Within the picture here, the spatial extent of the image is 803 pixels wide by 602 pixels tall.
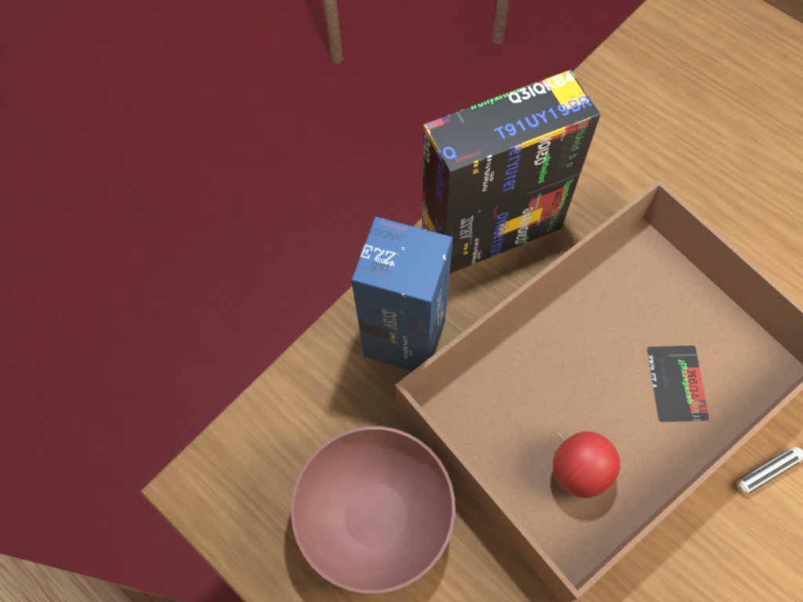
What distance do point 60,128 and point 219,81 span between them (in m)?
0.367

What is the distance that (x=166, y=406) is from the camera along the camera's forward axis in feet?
4.990

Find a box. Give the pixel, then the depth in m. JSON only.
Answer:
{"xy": [506, 168], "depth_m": 0.770}

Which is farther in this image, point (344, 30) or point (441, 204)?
point (344, 30)

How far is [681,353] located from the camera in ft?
2.907

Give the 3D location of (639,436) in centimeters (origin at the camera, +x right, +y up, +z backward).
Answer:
(25.3, -14.5, -84.9)

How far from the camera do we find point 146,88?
183.2 cm

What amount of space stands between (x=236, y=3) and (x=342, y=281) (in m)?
0.798

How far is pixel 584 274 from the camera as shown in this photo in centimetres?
92.8

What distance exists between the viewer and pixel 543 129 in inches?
29.48

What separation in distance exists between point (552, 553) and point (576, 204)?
1.351 feet

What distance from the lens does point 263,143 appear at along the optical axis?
176.5 cm

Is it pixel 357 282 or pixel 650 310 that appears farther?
pixel 650 310

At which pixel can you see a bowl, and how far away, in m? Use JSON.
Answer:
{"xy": [372, 509], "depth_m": 0.821}

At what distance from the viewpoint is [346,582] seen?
75.4 centimetres

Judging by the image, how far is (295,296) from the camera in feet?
5.287

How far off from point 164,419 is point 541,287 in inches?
35.57

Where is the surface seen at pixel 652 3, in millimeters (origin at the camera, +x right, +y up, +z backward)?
(345, 410, -1100)
